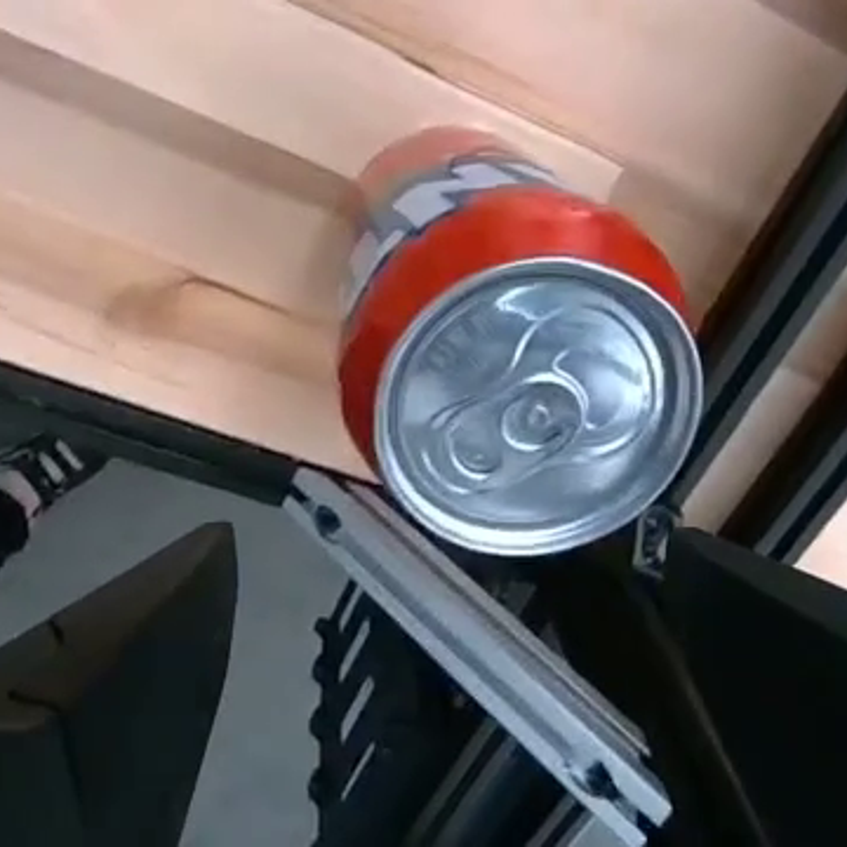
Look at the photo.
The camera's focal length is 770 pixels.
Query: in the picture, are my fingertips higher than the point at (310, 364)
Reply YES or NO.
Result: NO
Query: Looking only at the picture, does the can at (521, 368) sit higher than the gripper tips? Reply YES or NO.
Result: YES
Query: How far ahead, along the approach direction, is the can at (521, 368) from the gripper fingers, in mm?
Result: 19 mm
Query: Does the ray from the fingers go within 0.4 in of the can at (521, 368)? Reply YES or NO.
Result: NO
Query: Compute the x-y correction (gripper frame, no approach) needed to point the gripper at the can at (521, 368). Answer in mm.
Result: 9 mm right and 22 mm up
